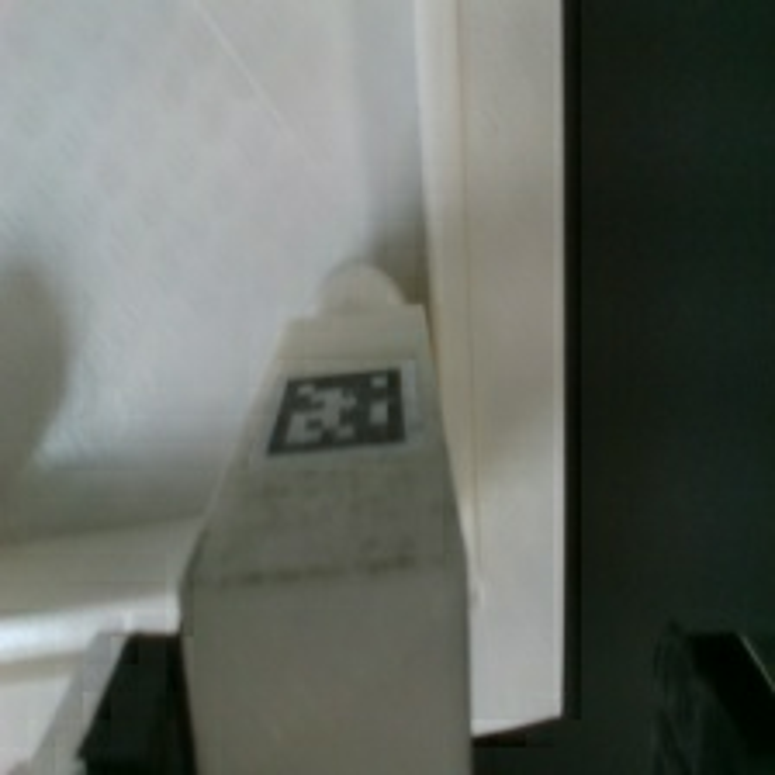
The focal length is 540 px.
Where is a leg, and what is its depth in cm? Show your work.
Position in the image: (337, 520)
Edge pixels: (205, 520), (458, 520)
Span in the image = 458 - 205 = 253 px
True span ≈ 2.7 cm
Depth = focal length × true span / span in the image = 540 × 2.7 / 253 = 5.8 cm
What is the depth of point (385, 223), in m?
0.139
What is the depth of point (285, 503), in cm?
6.3
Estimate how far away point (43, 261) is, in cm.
13.7
